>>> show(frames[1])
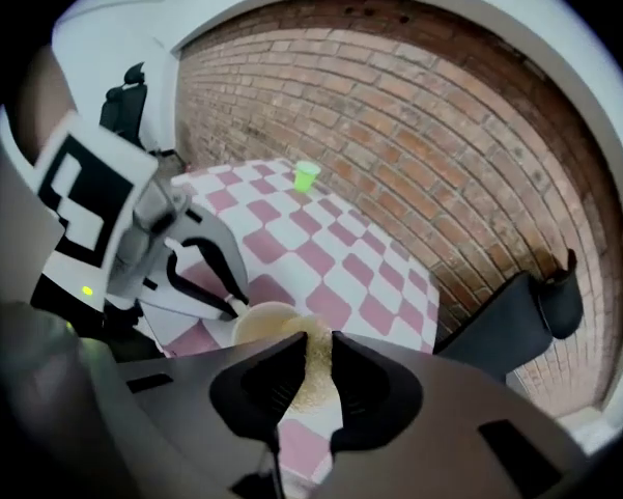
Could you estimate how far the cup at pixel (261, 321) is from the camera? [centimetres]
16.4
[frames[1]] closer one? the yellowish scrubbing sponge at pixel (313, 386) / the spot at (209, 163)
yellowish scrubbing sponge at pixel (313, 386)
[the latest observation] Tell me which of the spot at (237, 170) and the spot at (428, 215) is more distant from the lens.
spot at (237, 170)
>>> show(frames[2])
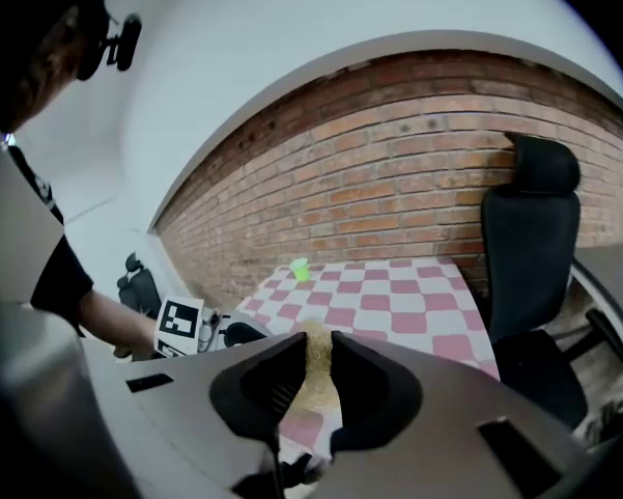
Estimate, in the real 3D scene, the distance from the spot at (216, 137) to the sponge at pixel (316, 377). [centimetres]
86.0
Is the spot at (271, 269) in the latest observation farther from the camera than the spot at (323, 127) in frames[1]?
yes
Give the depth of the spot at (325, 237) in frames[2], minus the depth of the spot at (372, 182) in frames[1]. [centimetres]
19.8
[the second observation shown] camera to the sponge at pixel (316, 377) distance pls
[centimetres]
9.7
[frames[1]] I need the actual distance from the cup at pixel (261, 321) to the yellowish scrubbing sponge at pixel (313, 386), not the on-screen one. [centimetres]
9.3
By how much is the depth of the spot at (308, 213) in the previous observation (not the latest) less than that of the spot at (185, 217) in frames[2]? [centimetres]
72.9
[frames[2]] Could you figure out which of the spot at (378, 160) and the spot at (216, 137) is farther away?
spot at (216, 137)
